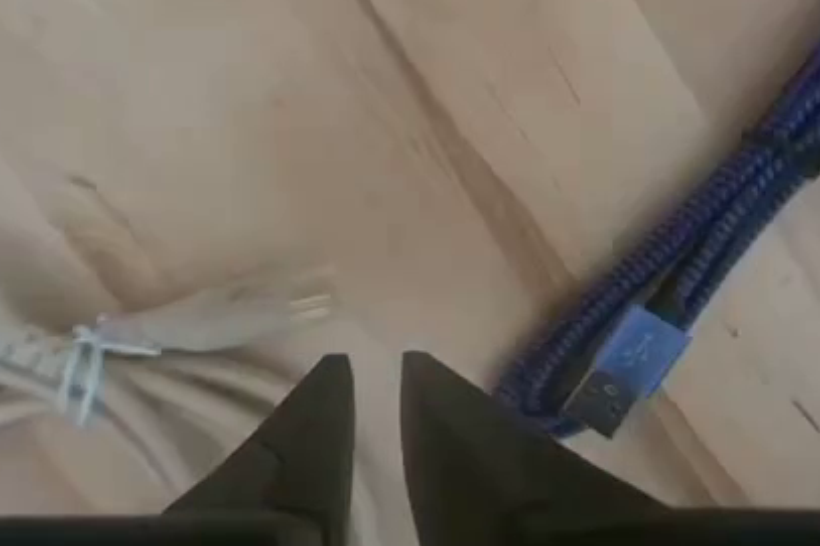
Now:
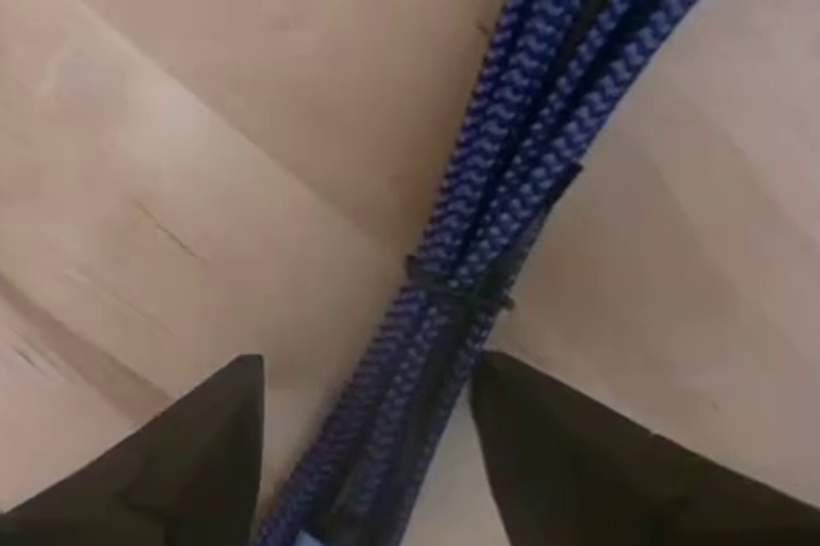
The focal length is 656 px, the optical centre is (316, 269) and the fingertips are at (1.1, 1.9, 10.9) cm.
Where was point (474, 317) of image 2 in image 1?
[794, 177]
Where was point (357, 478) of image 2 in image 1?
[689, 270]
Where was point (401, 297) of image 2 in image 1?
[744, 155]
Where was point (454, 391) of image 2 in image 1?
[762, 228]
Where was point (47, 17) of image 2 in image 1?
out of view
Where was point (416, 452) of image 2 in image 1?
[724, 265]
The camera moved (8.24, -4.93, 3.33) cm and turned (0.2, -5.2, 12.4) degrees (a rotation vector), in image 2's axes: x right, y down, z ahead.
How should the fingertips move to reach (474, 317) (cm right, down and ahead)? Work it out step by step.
Match in image 1: (794, 177)
Lens distortion: small
Without the rotation = (794, 177) rotated by (-0.2, 5.2, -12.4) degrees = (857, 58)
Parallax in x = 857 − 474 = 383 px
Pixels from centre = 857 − 316 = 541 px
Depth = (focal length × move right − pixels from centre × move ahead) / parallax = (656 × 8.24 − 541 × 3.33) / 383 = (5405.44 − 1801.53) / 383 = 3603.91 / 383 = 9.4 cm
Right of the camera = (x − centre x) × depth / focal length = (474 − 316) × 9.4 / 656 = 2.3 cm
Down from the camera = (y − centre y) × depth / focal length = (317 − 269) × 9.4 / 656 = 0.7 cm
From the fingertips = (right, down, depth) − fingertips = (2.3, 0.7, 9.4) − (1.1, 1.9, 10.9) = (1.2, -1.2, -1.5) cm
Would closing now pinch that exact spot? maybe
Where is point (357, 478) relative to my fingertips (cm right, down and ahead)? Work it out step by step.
Match in image 1: (689, 270)
Lens distortion: small
Without the rotation = (689, 270) rotated by (-0.2, 5.2, -12.4) degrees = (763, 181)
Parallax in x = 763 − 357 = 406 px
Pixels from centre = 763 − 316 = 447 px
Depth = (focal length × move right − pixels from centre × move ahead) / parallax = (656 × 8.24 − 447 × 3.33) / 406 = (5405.44 − 1488.51) / 406 = 3916.93 / 406 = 9.6 cm
Right of the camera = (x − centre x) × depth / focal length = (357 − 316) × 9.6 / 656 = 0.6 cm
Down from the camera = (y − centre y) × depth / focal length = (478 − 269) × 9.6 / 656 = 3.1 cm
From the fingertips = (right, down, depth) − fingertips = (0.6, 3.1, 9.6) − (1.1, 1.9, 10.9) = (-0.5, 1.2, -1.3) cm
Would closing now pinch that exact spot? yes
